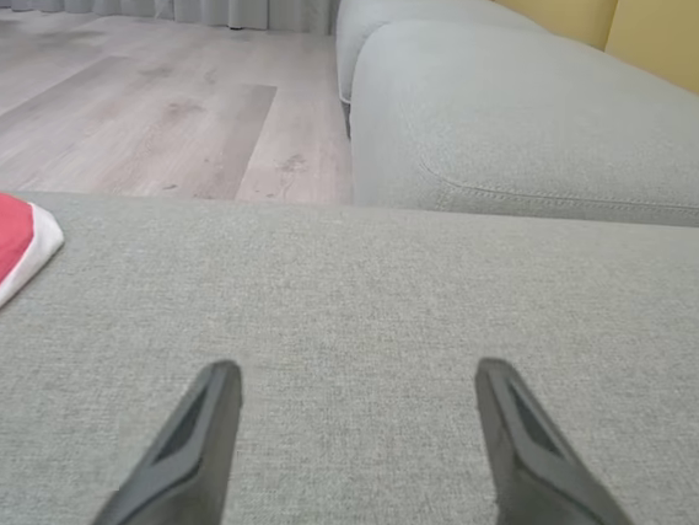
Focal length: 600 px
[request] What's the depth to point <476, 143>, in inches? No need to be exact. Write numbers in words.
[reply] twenty-six inches
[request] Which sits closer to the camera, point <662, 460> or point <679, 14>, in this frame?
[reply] point <662, 460>
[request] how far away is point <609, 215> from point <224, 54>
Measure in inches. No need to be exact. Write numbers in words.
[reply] ninety-six inches
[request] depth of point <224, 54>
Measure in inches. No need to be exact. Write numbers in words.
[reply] one hundred eight inches
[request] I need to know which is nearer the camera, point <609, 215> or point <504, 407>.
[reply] point <504, 407>
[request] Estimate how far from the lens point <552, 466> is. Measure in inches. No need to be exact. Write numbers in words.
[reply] three inches
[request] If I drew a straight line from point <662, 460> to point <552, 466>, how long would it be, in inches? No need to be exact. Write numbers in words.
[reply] six inches
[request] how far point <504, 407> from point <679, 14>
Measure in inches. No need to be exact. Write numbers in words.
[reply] fifty-five inches
